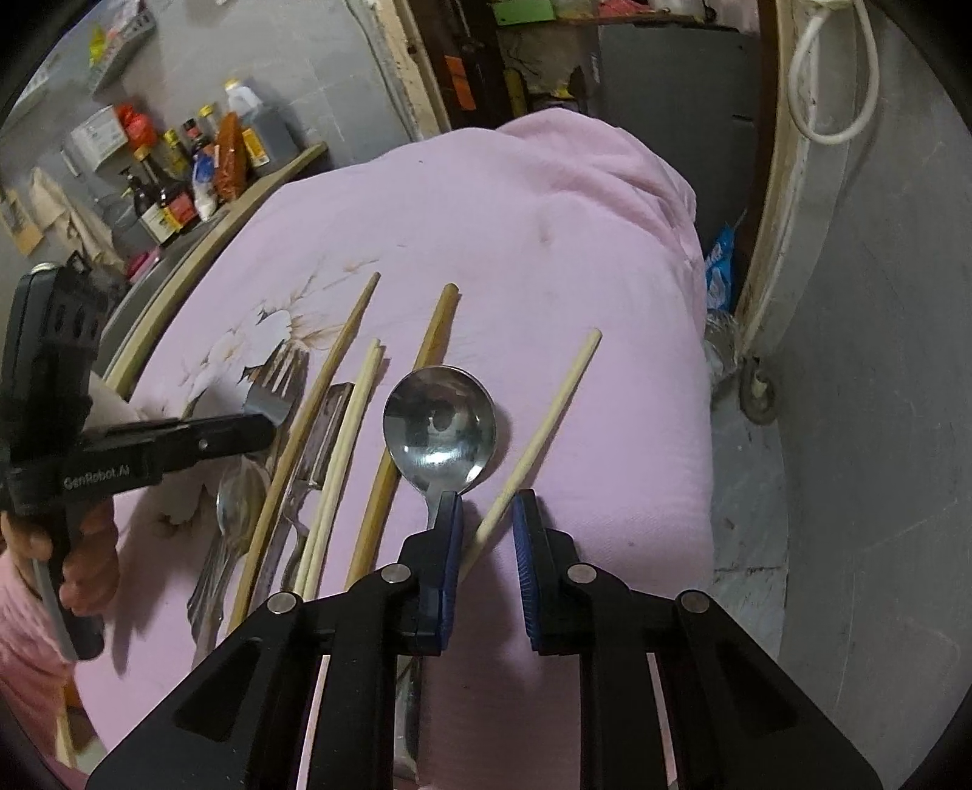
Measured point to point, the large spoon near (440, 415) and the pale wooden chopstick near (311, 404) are 8.7 cm apart.
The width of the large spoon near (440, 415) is 4.1 cm.
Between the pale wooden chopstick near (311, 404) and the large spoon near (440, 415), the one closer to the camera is the large spoon.
